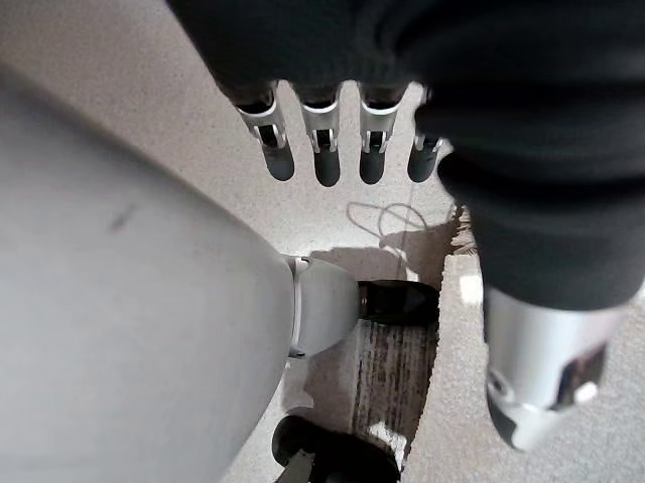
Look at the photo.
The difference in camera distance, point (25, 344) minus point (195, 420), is -0.04 meters.
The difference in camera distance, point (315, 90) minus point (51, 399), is 0.06 meters.
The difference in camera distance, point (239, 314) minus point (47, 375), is 0.05 meters.
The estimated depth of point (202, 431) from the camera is 0.10 meters.
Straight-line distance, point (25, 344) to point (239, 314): 0.06 meters.
